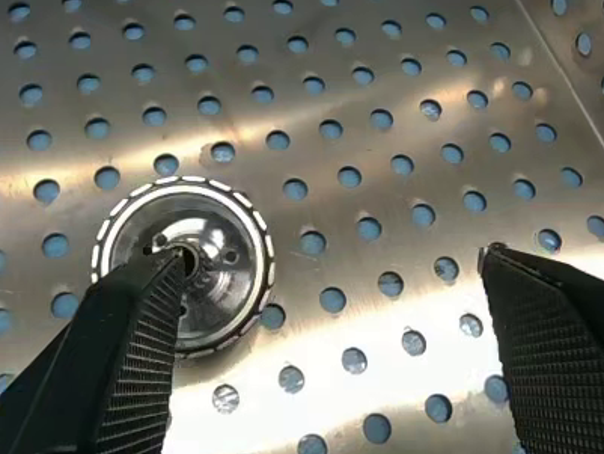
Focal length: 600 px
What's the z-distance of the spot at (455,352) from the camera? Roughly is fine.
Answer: 18 centimeters
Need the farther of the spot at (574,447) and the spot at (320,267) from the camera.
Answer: the spot at (320,267)
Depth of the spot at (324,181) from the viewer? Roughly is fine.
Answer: 20 centimeters
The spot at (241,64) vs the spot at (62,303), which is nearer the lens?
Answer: the spot at (62,303)
